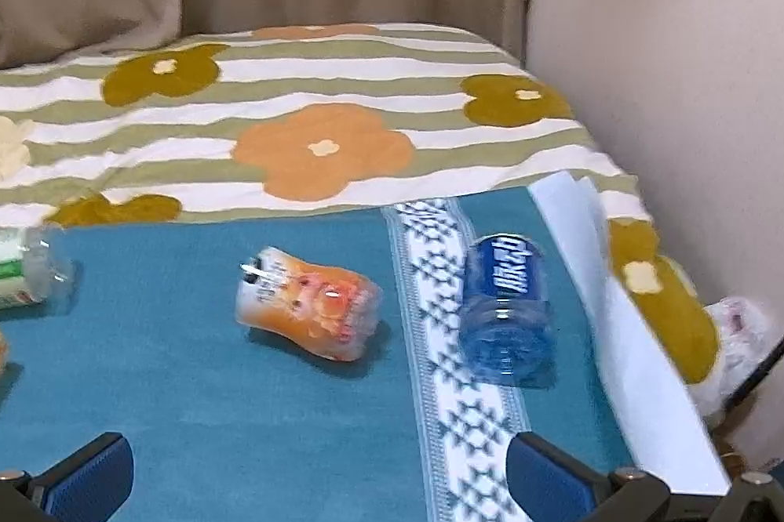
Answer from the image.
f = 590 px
Question: Going from the blue cup @ (505, 307) to the orange cup @ (310, 305), what are the camera-frame left/right, up/down and forward/back distances?
1) left: 0.12 m, up: 0.00 m and forward: 0.02 m 2) right: 0.12 m, up: 0.00 m and forward: 0.02 m
Answer: 1

Question: Fingers open to 0.02 m. Is the orange cup @ (310, 305) too wide for them?
1) Yes 2) No
Answer: 1

